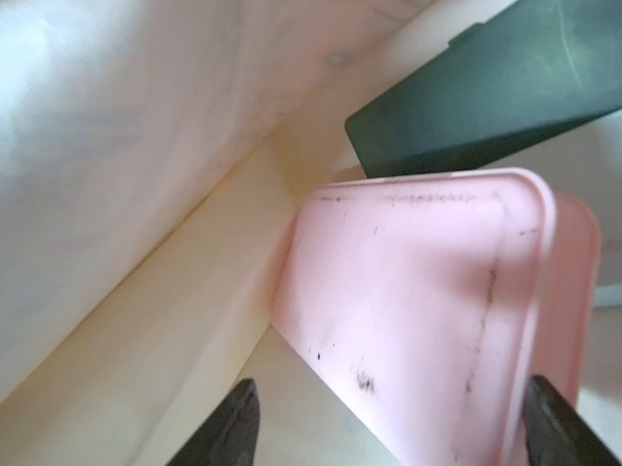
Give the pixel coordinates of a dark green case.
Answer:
[559, 33]

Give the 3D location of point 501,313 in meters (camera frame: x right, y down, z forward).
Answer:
(0.051, 0.020, 0.101)

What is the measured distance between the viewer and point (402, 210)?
0.155m

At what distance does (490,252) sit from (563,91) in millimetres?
91

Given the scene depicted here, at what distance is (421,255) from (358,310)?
0.136 feet

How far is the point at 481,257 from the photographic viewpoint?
111 mm

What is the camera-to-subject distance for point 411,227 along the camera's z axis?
148 mm

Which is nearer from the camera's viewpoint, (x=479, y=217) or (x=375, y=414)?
(x=479, y=217)

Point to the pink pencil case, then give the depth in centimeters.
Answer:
(407, 294), 14.0 centimeters

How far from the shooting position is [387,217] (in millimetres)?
165

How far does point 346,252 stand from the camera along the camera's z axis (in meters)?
0.191

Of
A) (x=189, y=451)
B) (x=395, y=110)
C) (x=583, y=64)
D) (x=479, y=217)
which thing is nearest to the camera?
(x=189, y=451)

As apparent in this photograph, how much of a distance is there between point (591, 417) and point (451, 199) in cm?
9.5

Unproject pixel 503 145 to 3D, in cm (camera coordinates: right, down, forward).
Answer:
(9.4, -4.0, 17.4)

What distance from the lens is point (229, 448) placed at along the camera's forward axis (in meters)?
0.088

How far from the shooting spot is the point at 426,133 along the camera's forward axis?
20.4 centimetres

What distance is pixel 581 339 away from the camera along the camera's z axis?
0.093 metres

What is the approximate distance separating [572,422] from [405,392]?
0.058m

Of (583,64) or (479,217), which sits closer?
(479,217)
